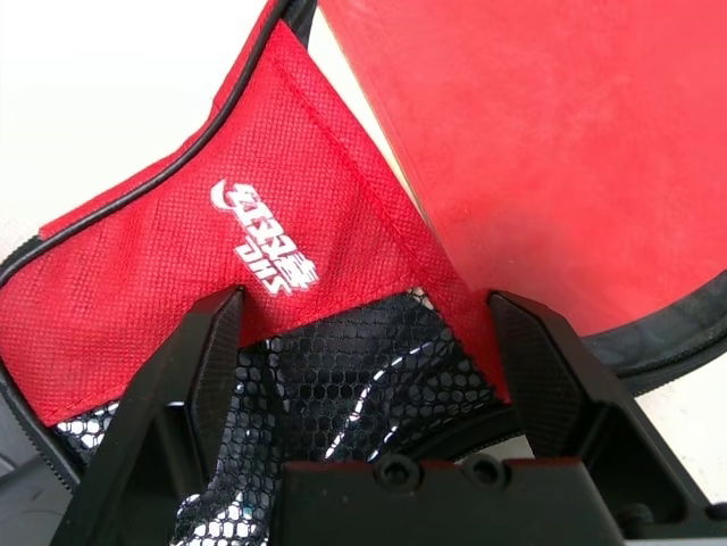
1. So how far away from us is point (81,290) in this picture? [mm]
152 mm
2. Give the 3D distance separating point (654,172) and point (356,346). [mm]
121 mm
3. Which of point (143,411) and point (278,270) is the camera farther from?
Point (278,270)
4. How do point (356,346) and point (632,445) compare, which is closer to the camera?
Point (632,445)
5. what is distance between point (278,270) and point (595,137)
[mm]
120 mm
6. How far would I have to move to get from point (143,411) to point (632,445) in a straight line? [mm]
88 mm
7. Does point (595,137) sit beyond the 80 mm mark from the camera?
Yes
